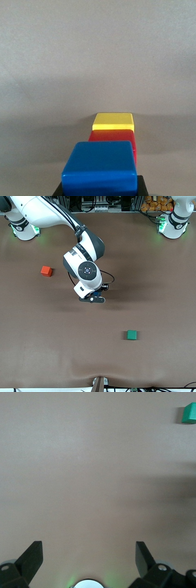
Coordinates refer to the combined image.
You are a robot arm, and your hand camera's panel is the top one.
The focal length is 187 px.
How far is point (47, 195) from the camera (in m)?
0.31
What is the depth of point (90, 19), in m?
0.23
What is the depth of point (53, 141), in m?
0.28
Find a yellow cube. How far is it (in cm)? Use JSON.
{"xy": [113, 121], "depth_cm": 23.4}
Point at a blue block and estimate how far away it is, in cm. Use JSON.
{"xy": [99, 180], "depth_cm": 12.1}
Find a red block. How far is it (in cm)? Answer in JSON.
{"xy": [113, 135], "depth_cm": 20.7}
